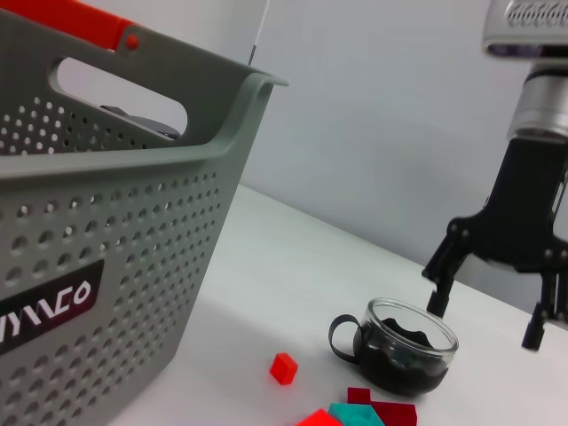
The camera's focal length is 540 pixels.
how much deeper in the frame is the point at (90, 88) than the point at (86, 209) 69.7 cm.
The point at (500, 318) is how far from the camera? 66.5 cm.
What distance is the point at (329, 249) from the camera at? 69.8 cm.
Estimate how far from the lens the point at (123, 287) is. 22.6 cm.
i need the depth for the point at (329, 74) 80.2 cm.
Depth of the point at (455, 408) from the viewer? 42.5 cm.
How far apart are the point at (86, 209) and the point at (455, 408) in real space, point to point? 35.2 cm.
